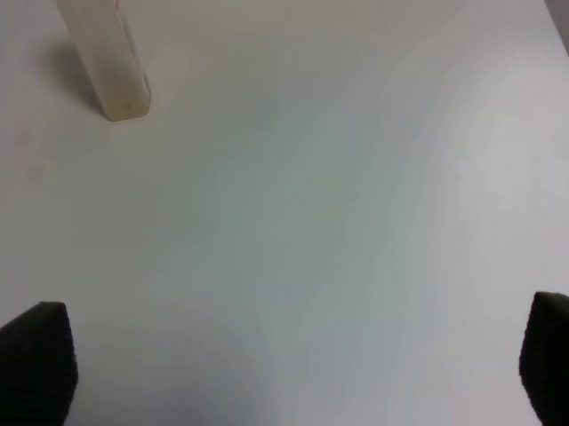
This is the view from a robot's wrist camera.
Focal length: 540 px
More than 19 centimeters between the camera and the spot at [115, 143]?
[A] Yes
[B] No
[A]
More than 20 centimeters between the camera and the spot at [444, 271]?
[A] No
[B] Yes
[B]
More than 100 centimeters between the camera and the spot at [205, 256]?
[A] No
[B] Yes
[A]
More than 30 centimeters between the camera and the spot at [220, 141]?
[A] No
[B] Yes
[B]
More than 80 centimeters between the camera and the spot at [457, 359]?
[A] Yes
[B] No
[B]
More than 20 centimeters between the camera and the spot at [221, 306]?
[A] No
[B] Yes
[B]
